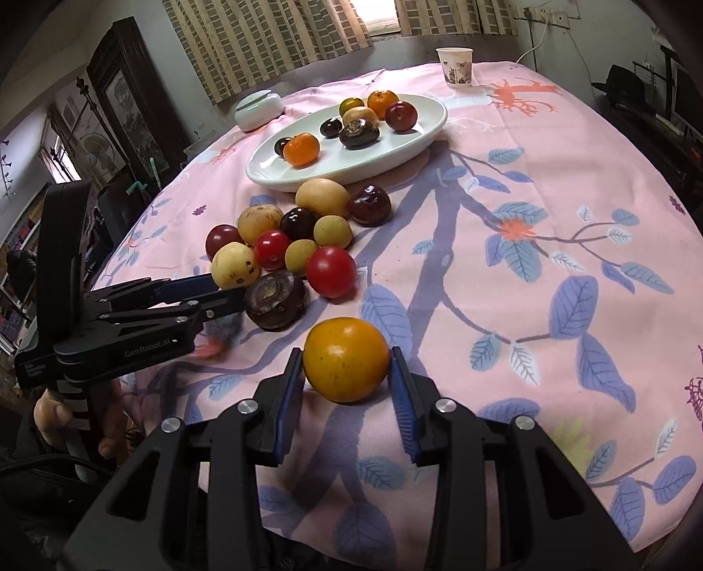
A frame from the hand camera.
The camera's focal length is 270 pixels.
Input: From the camera, how far is the yellow-orange fruit located at x=346, y=366? I need it in centimeters. Leave out the unit.
Output: 9.9
Input: From the camera, how far is the desk located at x=549, y=185? I need it in centimeters. Leave out the unit.
Output: 16.8
Input: From the camera, how far is the point at x=305, y=492? I need it in centimeters. Leave out the unit.
Output: 8.8
Input: From the camera, how far is the point at x=269, y=461? I need it in centimeters. Leave out the unit.
Output: 6.1
Input: From the camera, how far is the point at x=560, y=276? I need it in centimeters. Leave out the unit.
Output: 12.1
Input: From the camera, how far is the point at x=465, y=340? I need it in centimeters. Leave out the unit.
Output: 12.7
Input: Checking: how far is the point at x=139, y=325 from my camera right now? I need it in centimeters. Leave out the unit.
Output: 10.6
Input: If I'm looking through this camera, how far away is the point at x=465, y=140? I need it in centimeters. Leave out the unit.
Output: 24.5
